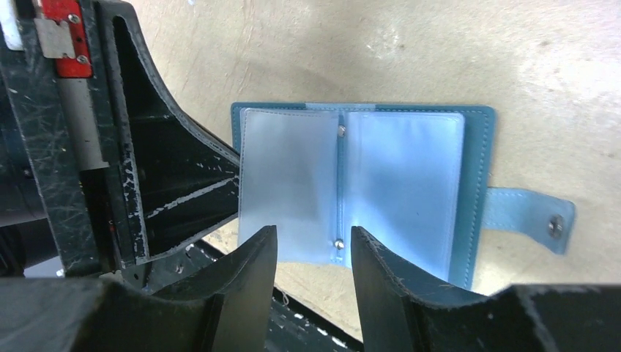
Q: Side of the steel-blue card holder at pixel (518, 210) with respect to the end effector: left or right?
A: Right, judging by the image.
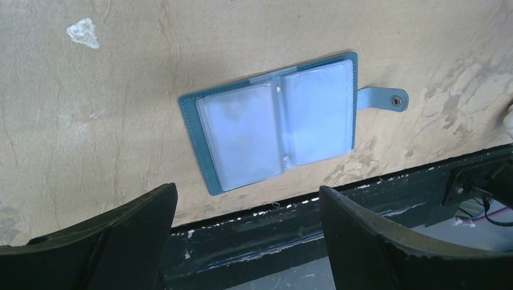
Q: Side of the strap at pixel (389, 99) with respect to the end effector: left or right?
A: Right, judging by the image.
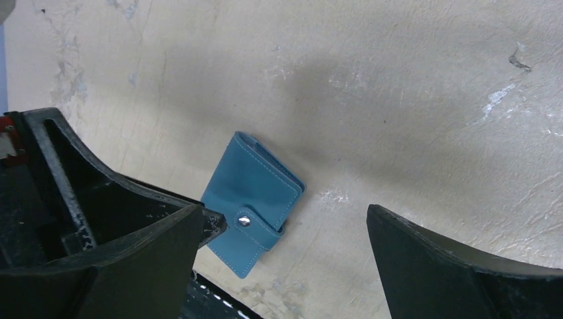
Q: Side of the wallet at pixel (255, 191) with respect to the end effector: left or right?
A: Left, judging by the image.
